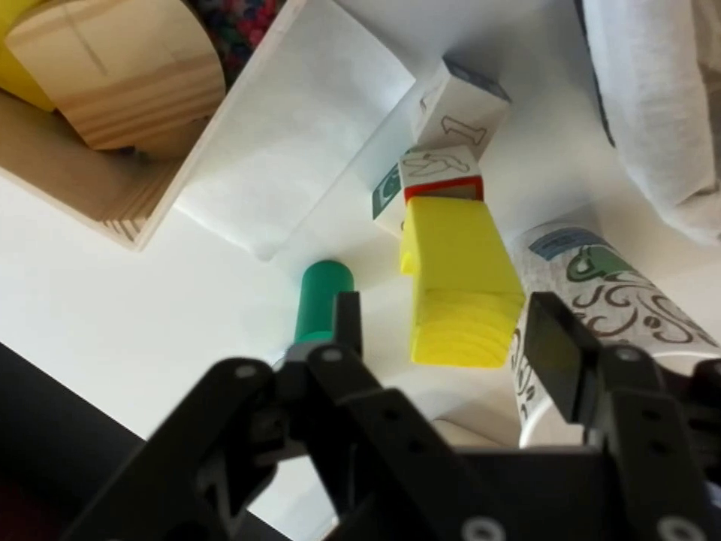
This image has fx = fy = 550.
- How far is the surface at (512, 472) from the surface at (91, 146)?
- 22.3 cm
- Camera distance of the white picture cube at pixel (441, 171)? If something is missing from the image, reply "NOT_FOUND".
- 21.1 cm
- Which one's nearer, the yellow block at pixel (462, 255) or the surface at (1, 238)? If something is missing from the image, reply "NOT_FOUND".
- The yellow block at pixel (462, 255)
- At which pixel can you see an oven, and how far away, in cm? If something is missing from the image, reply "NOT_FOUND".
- NOT_FOUND
